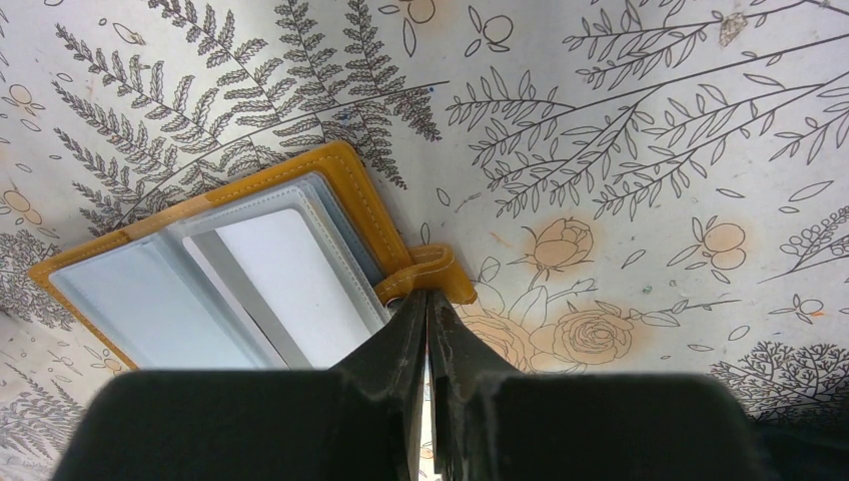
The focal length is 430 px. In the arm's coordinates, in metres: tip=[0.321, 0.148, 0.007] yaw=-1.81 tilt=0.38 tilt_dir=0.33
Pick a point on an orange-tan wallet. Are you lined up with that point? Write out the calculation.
Orange-tan wallet: at (419, 268)
Where the gripper would land: (429, 288)
Error right in the picture ≈ -0.001 m
Error up in the picture ≈ 0.014 m
Picture right, in the arm's axes = (cos(yaw), sin(yaw)) = (cos(-1.81), sin(-1.81)) = (-0.237, -0.972)
Picture up, in the arm's axes = (-sin(yaw), cos(yaw)) = (0.972, -0.237)
Move = error right × picture right + error up × picture up = -0.001 × (-0.237, -0.972) + 0.014 × (0.972, -0.237) = (0.014, -0.002) m
Goal = tip + move = (0.321, 0.148) + (0.014, -0.002) = (0.335, 0.146) m
Length of the move = √(0.014² + (-0.002)²) = 0.014 m
Lined up (within 0.02 m)? 0.014 < 0.02, so yes
